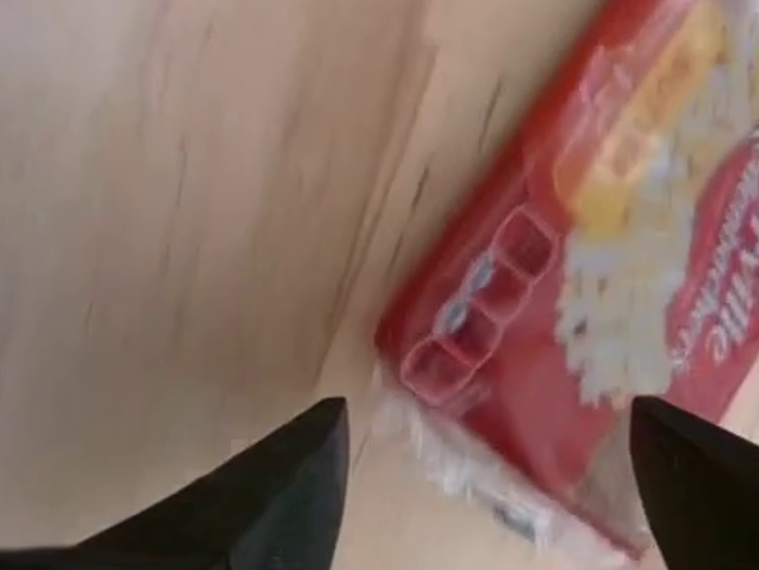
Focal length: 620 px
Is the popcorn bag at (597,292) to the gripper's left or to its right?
right

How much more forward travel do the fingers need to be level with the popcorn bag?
1.4 inches

